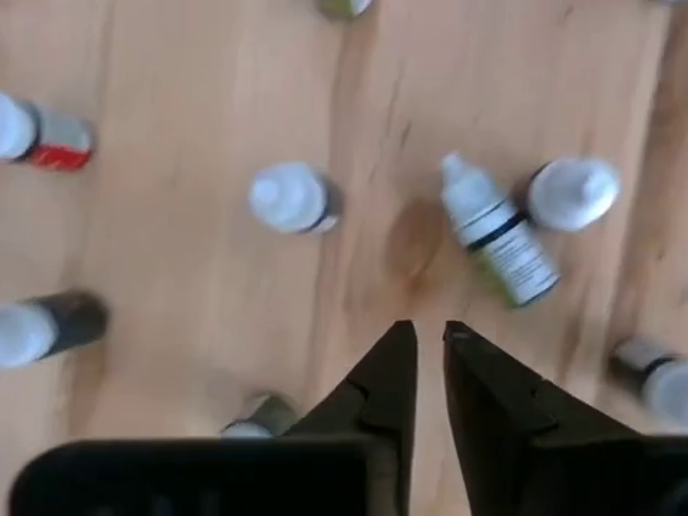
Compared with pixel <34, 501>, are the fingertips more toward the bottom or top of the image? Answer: top
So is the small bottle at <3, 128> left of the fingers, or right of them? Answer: left
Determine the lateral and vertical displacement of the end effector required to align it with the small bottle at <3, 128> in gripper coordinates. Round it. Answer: 11 cm to the left; 5 cm up
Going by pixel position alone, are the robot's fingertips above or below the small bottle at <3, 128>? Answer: below
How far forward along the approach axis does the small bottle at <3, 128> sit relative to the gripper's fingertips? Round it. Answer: about 3 cm
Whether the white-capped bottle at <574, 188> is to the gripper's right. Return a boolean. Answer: true
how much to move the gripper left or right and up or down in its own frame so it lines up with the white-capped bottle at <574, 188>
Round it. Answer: 3 cm to the right; 3 cm up
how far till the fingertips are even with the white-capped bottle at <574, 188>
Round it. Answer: about 1 cm
